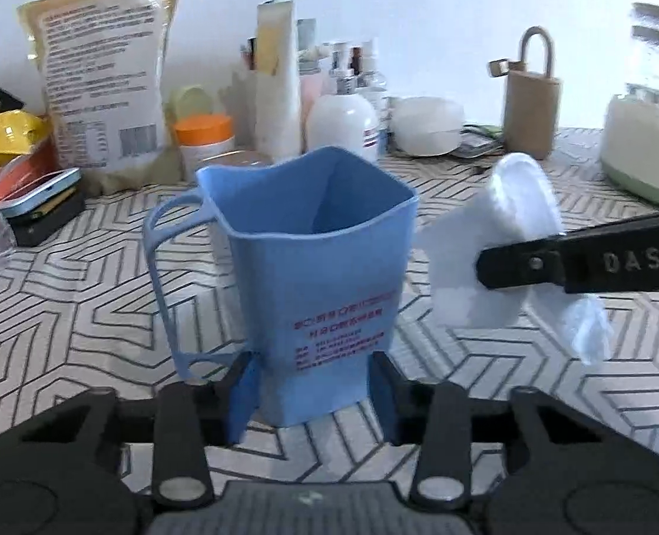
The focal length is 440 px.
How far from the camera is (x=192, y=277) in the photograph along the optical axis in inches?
10.28

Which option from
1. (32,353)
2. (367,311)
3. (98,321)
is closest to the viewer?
(367,311)

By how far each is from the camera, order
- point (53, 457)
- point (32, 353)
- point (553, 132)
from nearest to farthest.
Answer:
point (53, 457), point (32, 353), point (553, 132)

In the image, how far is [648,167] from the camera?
350mm

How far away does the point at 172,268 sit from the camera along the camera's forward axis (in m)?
0.270

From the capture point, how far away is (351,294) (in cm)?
13.8

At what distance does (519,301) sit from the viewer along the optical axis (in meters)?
0.169

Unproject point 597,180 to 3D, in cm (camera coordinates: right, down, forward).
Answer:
(29.3, -9.3, 41.2)

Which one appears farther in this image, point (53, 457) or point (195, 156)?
point (195, 156)

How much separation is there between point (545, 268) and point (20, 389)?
0.785 ft

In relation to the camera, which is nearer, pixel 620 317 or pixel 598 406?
pixel 598 406

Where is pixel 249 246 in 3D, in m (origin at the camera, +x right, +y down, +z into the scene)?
(-0.021, -0.005, 0.116)

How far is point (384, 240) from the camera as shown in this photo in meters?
0.131

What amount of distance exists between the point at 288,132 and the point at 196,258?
15.2 centimetres

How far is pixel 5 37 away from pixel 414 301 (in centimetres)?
49.4

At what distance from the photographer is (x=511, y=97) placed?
17.38 inches

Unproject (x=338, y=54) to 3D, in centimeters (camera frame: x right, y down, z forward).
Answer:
(0.9, -18.7, 35.6)

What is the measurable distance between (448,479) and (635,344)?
0.696 feet

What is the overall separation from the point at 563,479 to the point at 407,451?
109 millimetres

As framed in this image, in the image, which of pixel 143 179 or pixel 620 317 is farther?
pixel 143 179

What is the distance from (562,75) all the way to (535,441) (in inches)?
26.33

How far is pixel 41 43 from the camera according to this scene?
30.5 centimetres

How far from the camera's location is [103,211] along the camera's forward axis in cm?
34.4
